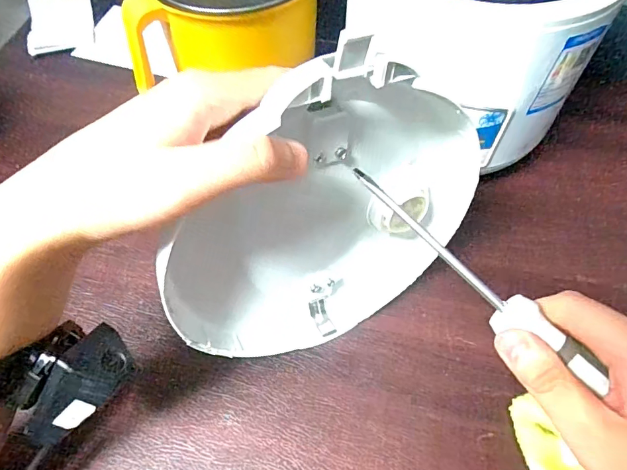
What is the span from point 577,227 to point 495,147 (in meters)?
0.122

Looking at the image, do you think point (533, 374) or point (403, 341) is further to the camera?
point (403, 341)

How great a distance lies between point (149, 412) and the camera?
328 millimetres

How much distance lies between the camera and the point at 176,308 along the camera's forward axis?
0.250 metres

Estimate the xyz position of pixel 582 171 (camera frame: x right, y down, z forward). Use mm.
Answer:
(269, -63, 449)

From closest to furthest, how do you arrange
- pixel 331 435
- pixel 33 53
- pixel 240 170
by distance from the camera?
1. pixel 240 170
2. pixel 331 435
3. pixel 33 53

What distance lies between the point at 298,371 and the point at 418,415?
93mm

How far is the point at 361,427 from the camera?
1.047 ft

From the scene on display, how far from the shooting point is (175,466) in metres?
0.306

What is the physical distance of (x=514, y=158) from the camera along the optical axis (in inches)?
15.92

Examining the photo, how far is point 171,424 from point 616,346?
282 mm

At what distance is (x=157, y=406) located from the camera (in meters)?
0.331

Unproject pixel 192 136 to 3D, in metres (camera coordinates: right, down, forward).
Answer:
(-0.049, -0.041, 0.182)

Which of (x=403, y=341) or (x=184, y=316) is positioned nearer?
(x=184, y=316)

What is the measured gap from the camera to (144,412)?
12.89 inches

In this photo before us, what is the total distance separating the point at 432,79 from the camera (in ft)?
1.190

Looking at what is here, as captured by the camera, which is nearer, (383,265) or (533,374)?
(533,374)

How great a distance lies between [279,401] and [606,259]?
1.017ft

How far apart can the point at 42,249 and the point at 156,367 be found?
203 mm

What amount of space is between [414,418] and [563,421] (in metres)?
0.155

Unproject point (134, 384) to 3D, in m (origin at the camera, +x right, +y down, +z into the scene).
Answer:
(-0.135, 0.114, 0.337)

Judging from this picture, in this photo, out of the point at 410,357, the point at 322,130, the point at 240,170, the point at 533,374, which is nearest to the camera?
the point at 240,170

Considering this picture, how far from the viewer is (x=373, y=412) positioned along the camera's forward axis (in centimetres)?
32.5
